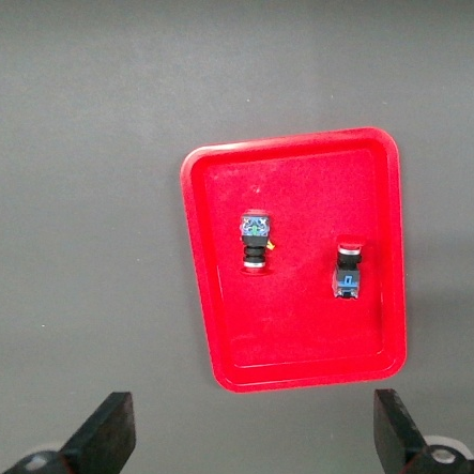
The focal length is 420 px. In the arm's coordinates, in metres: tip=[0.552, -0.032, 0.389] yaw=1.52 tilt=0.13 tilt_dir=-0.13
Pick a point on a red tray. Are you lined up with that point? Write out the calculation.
Red tray: pixel (294, 161)
Where the gripper would land: (276, 243)
Gap right in the image ≈ 0.026 m
Gap up in the image ≈ 0.106 m
Image right, in the arm's axes = (cos(yaw), sin(yaw)) = (cos(1.52), sin(1.52)) = (0.051, 0.999)
Image up, in the arm's axes = (-sin(yaw), cos(yaw)) = (-0.999, 0.051)
Move = gap right * image right + gap up * image up = 0.026 * (0.051, 0.999) + 0.106 * (-0.999, 0.051) = (-0.105, 0.031) m
Target = tip + move = (0.552, -0.032) + (-0.105, 0.031) = (0.447, -0.001) m
Length of the move = sqrt((-0.105)^2 + 0.031^2) = 0.109 m
Lined up (within 0.02 m)? 0.109 >= 0.02, so no
